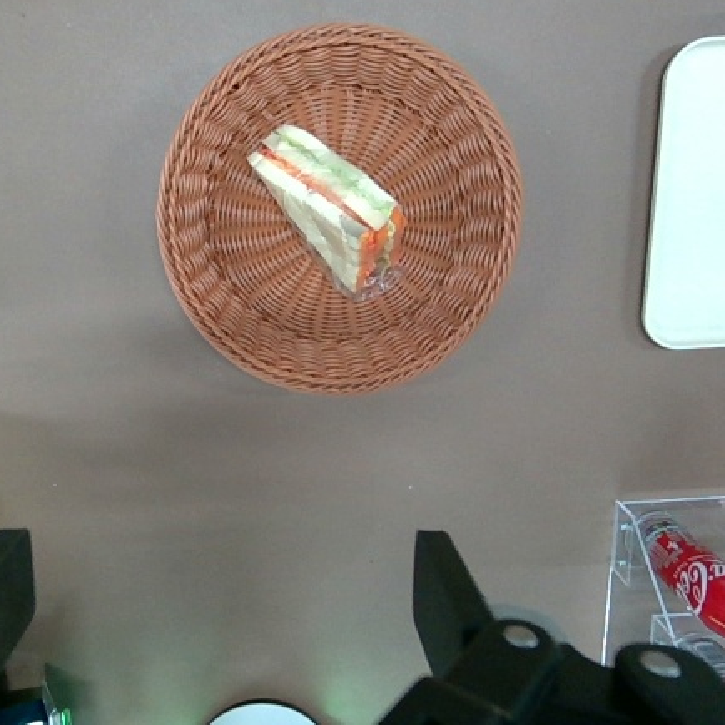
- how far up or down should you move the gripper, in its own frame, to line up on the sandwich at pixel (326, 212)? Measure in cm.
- 9 centimetres up
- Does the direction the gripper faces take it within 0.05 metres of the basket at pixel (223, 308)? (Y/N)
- Y
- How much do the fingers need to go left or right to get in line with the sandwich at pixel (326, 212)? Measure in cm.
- 5 centimetres right
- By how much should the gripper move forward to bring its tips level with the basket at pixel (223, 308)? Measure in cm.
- 41 centimetres
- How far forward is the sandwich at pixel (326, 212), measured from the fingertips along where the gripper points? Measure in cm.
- 32 centimetres
